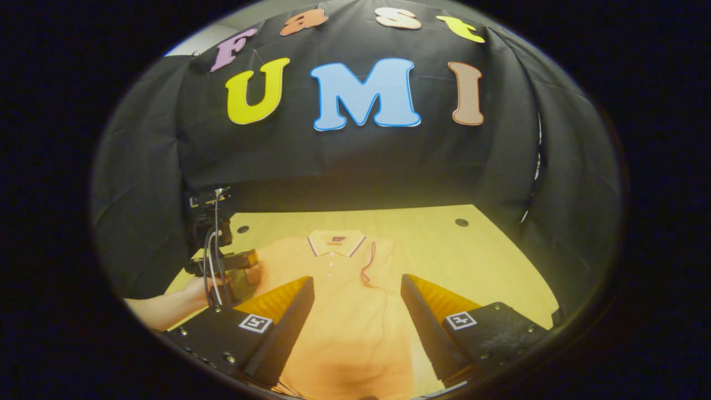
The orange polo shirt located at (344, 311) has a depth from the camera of 301 mm.
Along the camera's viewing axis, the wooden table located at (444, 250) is 449 mm out.
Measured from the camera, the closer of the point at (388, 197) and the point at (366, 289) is the point at (366, 289).
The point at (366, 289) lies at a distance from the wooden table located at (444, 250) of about 258 mm.
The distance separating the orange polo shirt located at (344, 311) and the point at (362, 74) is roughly 720 mm.
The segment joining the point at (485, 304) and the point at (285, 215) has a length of 737 mm.
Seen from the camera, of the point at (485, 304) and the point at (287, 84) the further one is the point at (287, 84).
